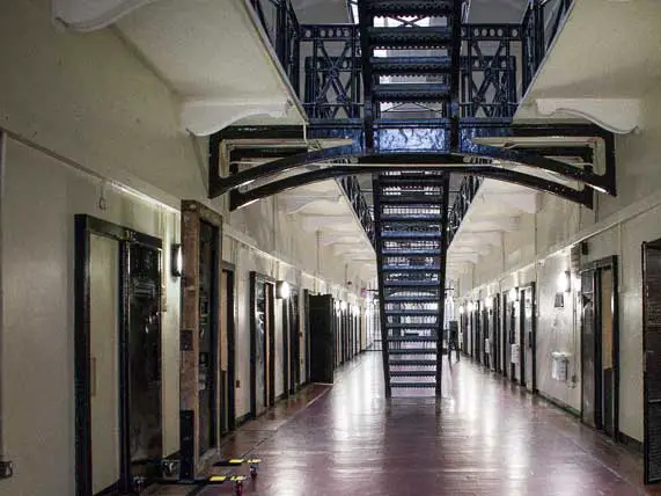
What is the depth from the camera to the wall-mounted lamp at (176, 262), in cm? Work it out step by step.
Opposite edges: (175, 243), (175, 277)
Actual size parallel to the image plane ≈ 33.0 cm
Size in the image = 277 - 243 = 34 px
Focal length ≈ 610 px
Depth = focal length × actual size / size in the image = 610 × 33.0 / 34 = 592.1 cm
